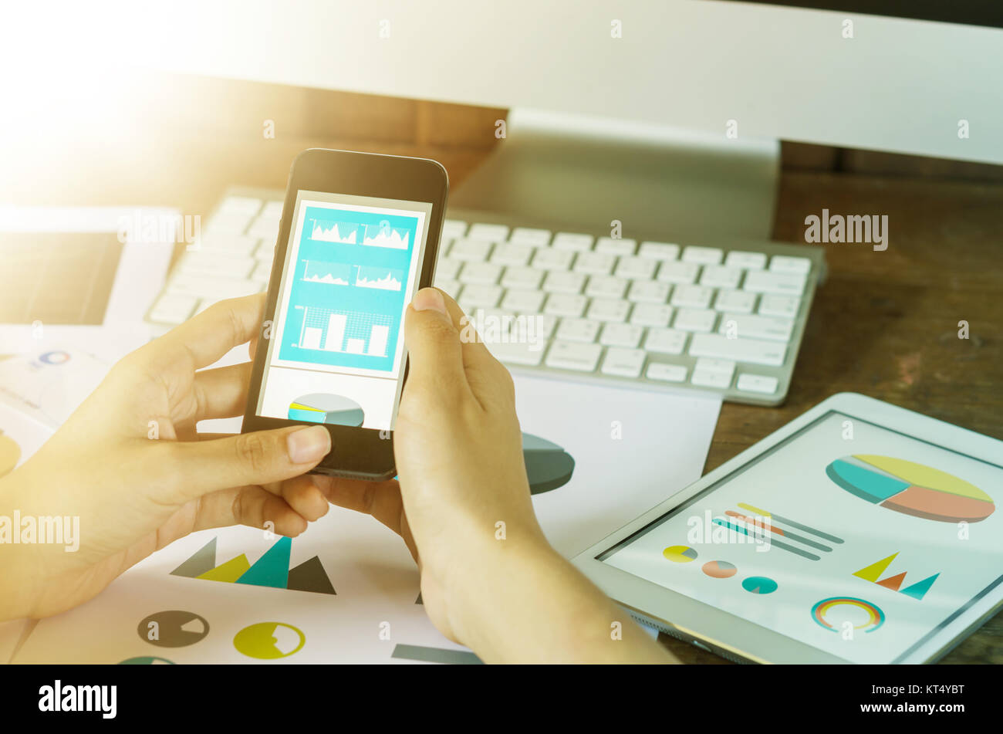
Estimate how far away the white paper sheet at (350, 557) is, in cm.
98.0
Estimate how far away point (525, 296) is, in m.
1.106
